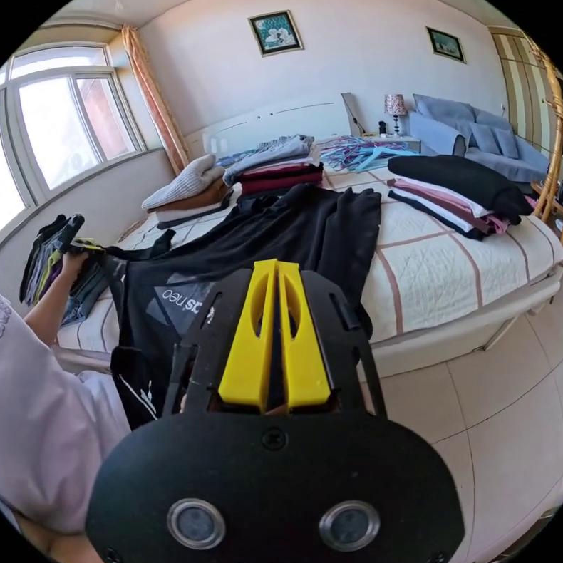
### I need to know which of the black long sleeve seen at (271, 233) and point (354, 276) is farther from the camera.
The black long sleeve seen at (271, 233).

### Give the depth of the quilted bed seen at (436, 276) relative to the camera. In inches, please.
10.9 inches.

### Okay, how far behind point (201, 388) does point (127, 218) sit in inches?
43.4 inches.

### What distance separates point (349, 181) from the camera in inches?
25.5 inches.

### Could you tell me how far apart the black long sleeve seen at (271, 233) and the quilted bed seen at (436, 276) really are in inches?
13.5 inches.

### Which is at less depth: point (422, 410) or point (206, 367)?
Point (206, 367).

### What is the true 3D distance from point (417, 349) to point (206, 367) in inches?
15.7 inches.

